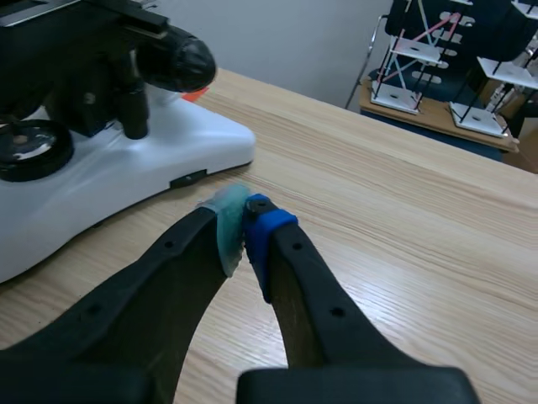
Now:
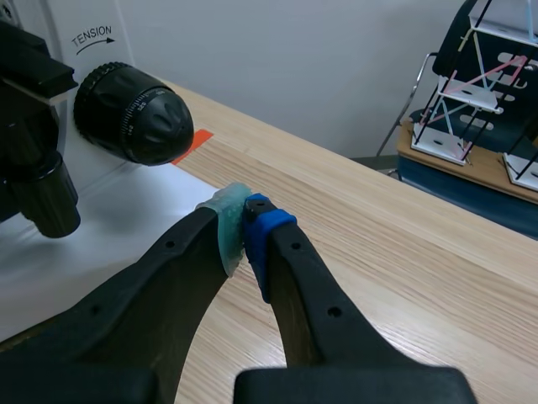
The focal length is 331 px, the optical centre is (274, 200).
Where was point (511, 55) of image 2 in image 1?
[449, 14]
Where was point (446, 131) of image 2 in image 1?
[400, 86]
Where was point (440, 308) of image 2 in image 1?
[391, 191]
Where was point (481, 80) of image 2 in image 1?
[425, 37]
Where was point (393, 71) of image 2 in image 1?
[351, 35]
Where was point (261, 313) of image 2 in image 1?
hidden
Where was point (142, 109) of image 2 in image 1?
[186, 51]
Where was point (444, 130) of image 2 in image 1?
[398, 85]
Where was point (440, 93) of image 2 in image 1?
[391, 50]
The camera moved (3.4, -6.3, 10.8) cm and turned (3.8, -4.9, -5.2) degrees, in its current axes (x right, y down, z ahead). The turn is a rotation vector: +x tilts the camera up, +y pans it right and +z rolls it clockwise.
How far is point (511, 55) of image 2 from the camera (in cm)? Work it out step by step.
Same point in image 1: (449, 14)
Lens distortion: small
With the camera's turn undone = (449, 14) rotated by (-3.8, 4.9, 5.2) degrees = (496, 51)
Shift in x = 496 - 511 = -15 px
Pixels from centre = 496 - 274 = 222 px
Depth = (focal length × move right - pixels from centre × move ahead) / shift = (331 × 3.4 - 222 × 10.8) / (-15) = (1125.4 - 2397.6) / (-15) = -1272.2 / (-15) = 84.8 cm
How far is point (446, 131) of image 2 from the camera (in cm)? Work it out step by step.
Same point in image 1: (400, 86)
Lens distortion: small
With the camera's turn undone = (400, 86) rotated by (-3.8, 4.9, 5.2) degrees = (440, 119)
Shift in y = 119 - 131 = -12 px
Pixels from centre = 119 - 200 = -81 px
Depth = (focal length × move down - pixels from centre × move ahead) / shift = (331 × (-6.3) - (-81) × 10.8) / (-12) = (-2085.3 - (-874.8)) / (-12) = -1210.5 / (-12) = 100.9 cm
